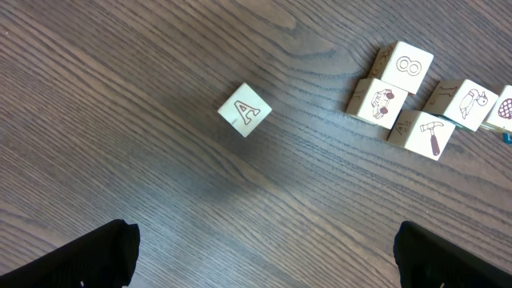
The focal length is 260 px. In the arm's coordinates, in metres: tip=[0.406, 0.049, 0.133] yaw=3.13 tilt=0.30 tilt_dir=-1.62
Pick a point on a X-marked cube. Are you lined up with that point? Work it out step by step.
X-marked cube: at (244, 110)
Going straight down, the gripper lands at: (254, 158)
Offset right in the picture ≈ -0.007 m
Offset up in the picture ≈ 0.043 m
Picture right, in the arm's axes = (cos(yaw), sin(yaw)) = (cos(3.13), sin(3.13)) = (-1.000, 0.012)
Picture up, in the arm's axes = (-sin(yaw), cos(yaw)) = (-0.012, -1.000)
Move = offset right * picture right + offset up * picture up = -0.007 * (-1.000, 0.012) + 0.043 * (-0.012, -1.000) = (0.006, -0.043) m
Target = tip + move = (0.406, 0.049) + (0.006, -0.043) = (0.412, 0.006) m
Distance to move = sqrt(0.006^2 + (-0.043)^2) = 0.043 m
Lined up (within 0.02 m)? 0.043 >= 0.02, so no
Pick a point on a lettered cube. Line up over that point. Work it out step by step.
Lettered cube: at (498, 120)
Going straight down, the gripper lands at: (254, 158)
Offset right in the picture ≈ 0.186 m
Offset up in the picture ≈ 0.039 m
Picture right, in the arm's axes = (cos(yaw), sin(yaw)) = (cos(3.13), sin(3.13)) = (-1.000, 0.012)
Picture up, in the arm's axes = (-sin(yaw), cos(yaw)) = (-0.012, -1.000)
Move = offset right * picture right + offset up * picture up = 0.186 * (-1.000, 0.012) + 0.039 * (-0.012, -1.000) = (-0.186, -0.037) m
Target = tip + move = (0.406, 0.049) + (-0.186, -0.037) = (0.220, 0.012) m
Distance to move = sqrt((-0.186)^2 + (-0.037)^2) = 0.190 m
Lined up before moving (within 0.02 m)? 0.190 >= 0.02, so no
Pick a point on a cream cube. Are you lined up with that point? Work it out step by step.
Cream cube: at (461, 101)
Going straight down, the gripper lands at: (254, 158)
Offset right in the picture ≈ 0.154 m
Offset up in the picture ≈ 0.053 m
Picture right, in the arm's axes = (cos(yaw), sin(yaw)) = (cos(3.13), sin(3.13)) = (-1.000, 0.012)
Picture up, in the arm's axes = (-sin(yaw), cos(yaw)) = (-0.012, -1.000)
Move = offset right * picture right + offset up * picture up = 0.154 * (-1.000, 0.012) + 0.053 * (-0.012, -1.000) = (-0.155, -0.051) m
Target = tip + move = (0.406, 0.049) + (-0.155, -0.051) = (0.251, -0.002) m
Distance to move = sqrt((-0.155)^2 + (-0.051)^2) = 0.163 m
Lined up (within 0.02 m)? 0.163 >= 0.02, so no
